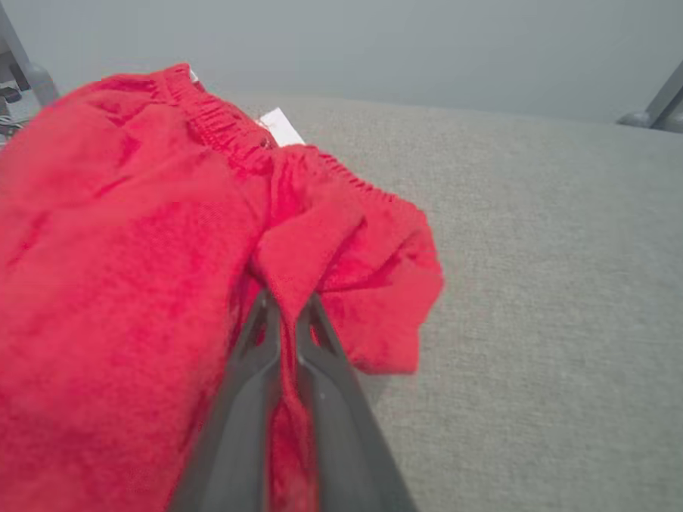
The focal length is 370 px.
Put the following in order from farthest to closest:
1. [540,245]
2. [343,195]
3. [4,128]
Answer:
1. [4,128]
2. [540,245]
3. [343,195]

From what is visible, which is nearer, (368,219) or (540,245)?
(368,219)

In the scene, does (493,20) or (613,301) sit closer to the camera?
(613,301)

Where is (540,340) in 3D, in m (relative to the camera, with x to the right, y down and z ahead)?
(0.087, 0.037, 0.171)

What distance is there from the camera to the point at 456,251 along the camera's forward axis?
199 mm

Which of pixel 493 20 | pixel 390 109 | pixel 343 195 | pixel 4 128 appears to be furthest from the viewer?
pixel 4 128

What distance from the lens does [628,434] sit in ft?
0.49

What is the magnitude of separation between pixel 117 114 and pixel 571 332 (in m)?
0.22

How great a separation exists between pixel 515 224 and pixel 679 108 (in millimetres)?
581

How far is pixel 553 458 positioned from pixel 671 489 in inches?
1.71

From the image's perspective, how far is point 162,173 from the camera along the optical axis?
0.423 ft

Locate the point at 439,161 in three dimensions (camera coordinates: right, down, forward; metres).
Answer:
(0.062, -0.061, 0.250)

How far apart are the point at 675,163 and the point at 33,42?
794mm

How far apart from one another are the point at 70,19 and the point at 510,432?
2.329 ft

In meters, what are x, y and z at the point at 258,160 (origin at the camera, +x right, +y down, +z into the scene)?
(-0.037, -0.042, 0.163)

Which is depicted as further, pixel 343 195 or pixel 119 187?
pixel 343 195

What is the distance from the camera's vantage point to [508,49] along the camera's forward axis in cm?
52.8

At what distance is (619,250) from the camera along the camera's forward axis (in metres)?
0.21

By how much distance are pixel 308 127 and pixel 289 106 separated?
1.37 inches

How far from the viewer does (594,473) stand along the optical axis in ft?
0.46

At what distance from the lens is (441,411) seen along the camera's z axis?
0.15 m

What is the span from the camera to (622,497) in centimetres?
13.5

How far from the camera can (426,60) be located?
541 mm
